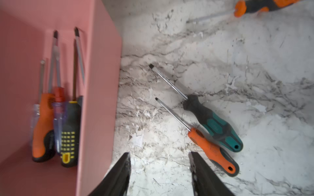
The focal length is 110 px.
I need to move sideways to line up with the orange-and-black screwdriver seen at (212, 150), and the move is 78 mm to the right.
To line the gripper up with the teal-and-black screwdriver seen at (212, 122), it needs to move 75 mm to the right.
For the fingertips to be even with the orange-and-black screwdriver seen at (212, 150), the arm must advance 48 mm.
